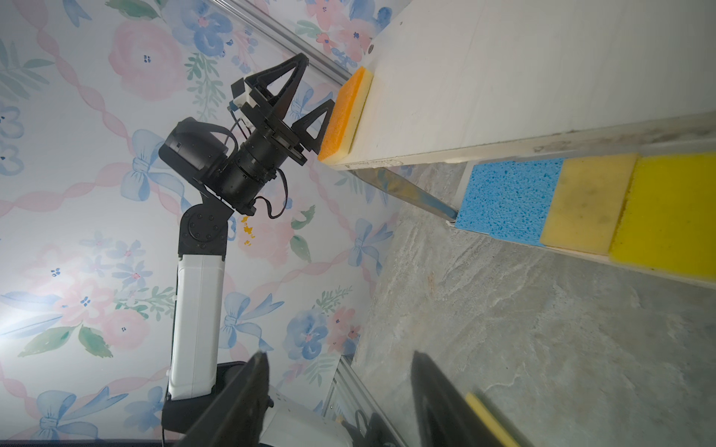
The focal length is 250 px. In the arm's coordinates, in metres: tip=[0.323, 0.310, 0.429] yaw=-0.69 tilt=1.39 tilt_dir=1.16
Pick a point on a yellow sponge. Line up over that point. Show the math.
Yellow sponge: pixel (590, 191)
Spot straight below the gripper: (678, 438)
Offset right in the picture ≈ 0.091 m, ignoring height (the point only appears left of the landing spot because of the viewpoint)
Offset up in the picture ≈ 0.210 m
Picture right, in the arm's axes = (cos(yaw), sin(yaw)) = (cos(-0.69), sin(-0.69)) = (0.771, -0.637)
Picture up, in the arm's axes = (-sin(yaw), cos(yaw)) = (0.637, 0.771)
Move = offset right · picture right + offset up · picture up = 0.091 · (0.771, -0.637) + 0.210 · (0.637, 0.771) = (0.204, 0.104) m
Goal = tip + move = (0.323, 0.310) + (0.204, 0.104) = (0.527, 0.414) m
Distance to move = √(0.204² + 0.104²) = 0.229 m
Lined up already (within 0.02 m)? 0.229 ≥ 0.02, so no
